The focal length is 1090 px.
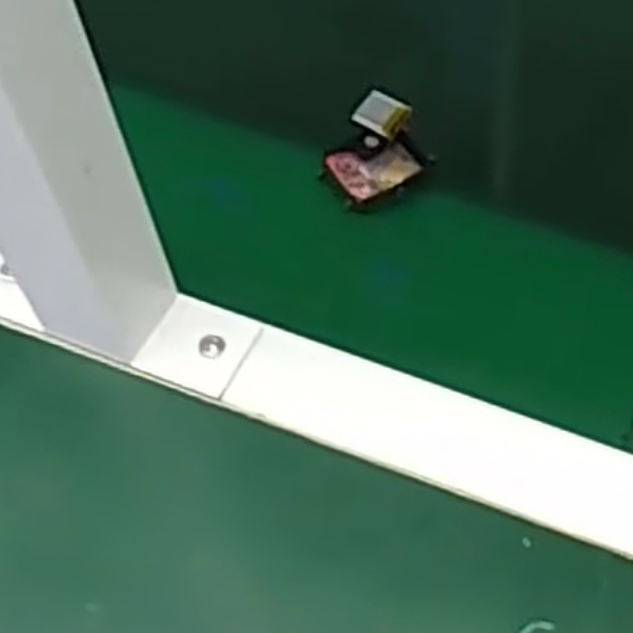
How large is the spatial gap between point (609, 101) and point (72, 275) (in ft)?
1.962

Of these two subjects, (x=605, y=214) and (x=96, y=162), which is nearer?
(x=96, y=162)

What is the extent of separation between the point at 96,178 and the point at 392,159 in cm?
16.1

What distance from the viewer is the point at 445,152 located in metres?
0.941

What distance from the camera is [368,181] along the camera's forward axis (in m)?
0.497

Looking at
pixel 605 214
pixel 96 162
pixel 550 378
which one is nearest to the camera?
pixel 96 162

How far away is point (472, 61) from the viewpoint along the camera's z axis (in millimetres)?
880

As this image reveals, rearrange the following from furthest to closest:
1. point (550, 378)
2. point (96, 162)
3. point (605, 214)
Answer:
point (605, 214), point (550, 378), point (96, 162)

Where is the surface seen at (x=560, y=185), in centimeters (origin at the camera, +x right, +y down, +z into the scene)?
(21.2, -11.4, 93.6)

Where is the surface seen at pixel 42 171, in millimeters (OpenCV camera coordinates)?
(-84, -45, 366)

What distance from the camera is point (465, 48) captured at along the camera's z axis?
34.43 inches

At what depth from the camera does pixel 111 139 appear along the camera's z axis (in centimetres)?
39.0

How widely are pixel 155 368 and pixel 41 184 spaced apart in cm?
10.6

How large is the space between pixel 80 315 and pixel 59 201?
0.226ft

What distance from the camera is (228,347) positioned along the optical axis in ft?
1.504

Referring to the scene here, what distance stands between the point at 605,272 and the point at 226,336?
165 millimetres

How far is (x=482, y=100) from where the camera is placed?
2.963 ft

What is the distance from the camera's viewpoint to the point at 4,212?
15.27 inches

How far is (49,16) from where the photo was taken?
0.342 metres

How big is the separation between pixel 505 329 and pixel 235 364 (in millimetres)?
114

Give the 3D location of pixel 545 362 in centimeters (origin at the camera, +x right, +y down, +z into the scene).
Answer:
(9.6, 1.9, 45.0)

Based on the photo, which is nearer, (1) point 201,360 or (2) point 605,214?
(1) point 201,360

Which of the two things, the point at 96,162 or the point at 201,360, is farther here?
the point at 201,360
